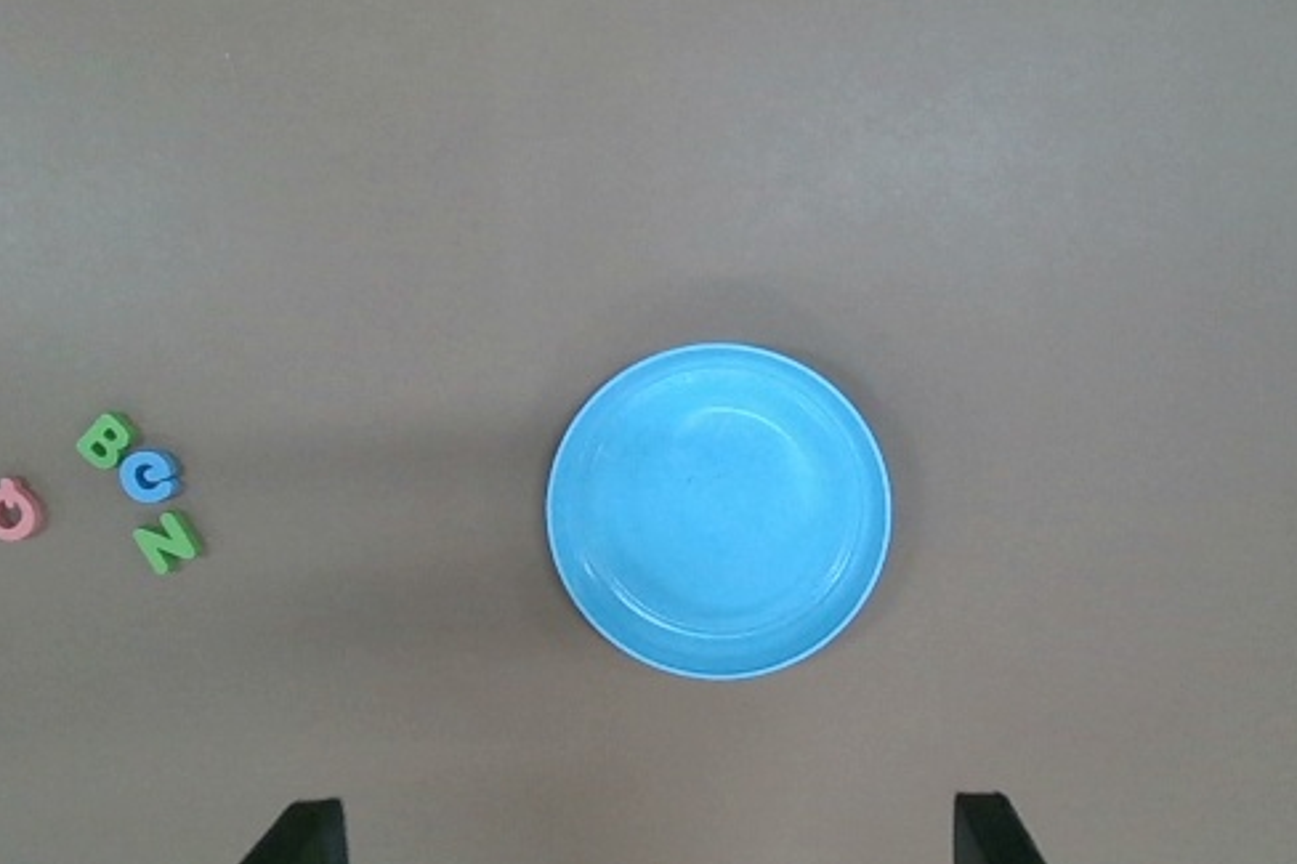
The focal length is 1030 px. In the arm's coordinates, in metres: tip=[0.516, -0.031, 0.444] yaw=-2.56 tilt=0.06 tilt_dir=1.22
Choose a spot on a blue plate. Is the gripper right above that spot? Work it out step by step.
Blue plate: at (721, 482)
Spot straight below the gripper: (727, 428)
Offset right in the image ≈ -0.003 m
Offset up in the image ≈ -0.032 m
Image right, in the arm's axes = (cos(yaw), sin(yaw)) = (cos(-2.56), sin(-2.56)) = (-0.836, -0.549)
Image up, in the arm's axes = (-sin(yaw), cos(yaw)) = (0.549, -0.836)
Move = offset right × image right + offset up × image up = -0.003 × (-0.836, -0.549) + (-0.032) × (0.549, -0.836) = (-0.015, 0.028) m
Target = tip + move = (0.516, -0.031) + (-0.015, 0.028) = (0.501, -0.003) m
Length of the move = √((-0.015)² + 0.028²) = 0.032 m
Lined up (within 0.02 m)? 0.032 ≥ 0.02, so no
